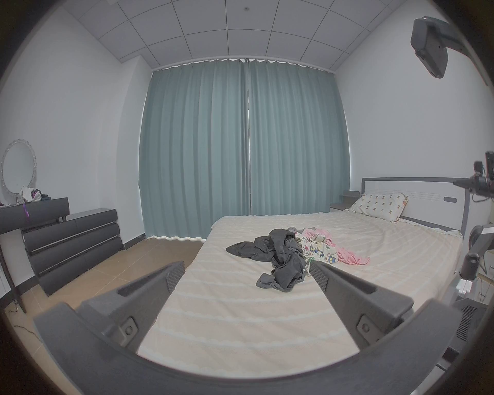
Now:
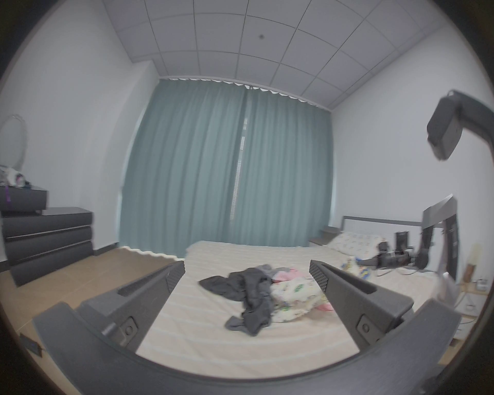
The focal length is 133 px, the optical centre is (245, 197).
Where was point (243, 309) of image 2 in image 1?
[273, 268]
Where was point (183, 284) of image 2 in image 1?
[211, 253]
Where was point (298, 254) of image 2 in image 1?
[321, 219]
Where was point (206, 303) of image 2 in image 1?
[236, 266]
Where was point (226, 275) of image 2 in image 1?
[252, 240]
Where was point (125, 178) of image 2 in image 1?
[140, 172]
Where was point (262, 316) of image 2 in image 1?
[293, 270]
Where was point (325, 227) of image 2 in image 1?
[345, 191]
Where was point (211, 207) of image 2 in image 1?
[228, 184]
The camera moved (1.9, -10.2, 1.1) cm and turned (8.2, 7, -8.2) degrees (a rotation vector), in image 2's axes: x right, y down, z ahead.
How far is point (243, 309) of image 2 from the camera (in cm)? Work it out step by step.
Match in image 1: (273, 268)
Lens distortion: too large to triangulate
Depth ≈ 47.2 cm
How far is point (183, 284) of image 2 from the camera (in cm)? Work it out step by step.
Match in image 1: (211, 253)
Lens distortion: too large to triangulate
Depth ≈ 58.9 cm
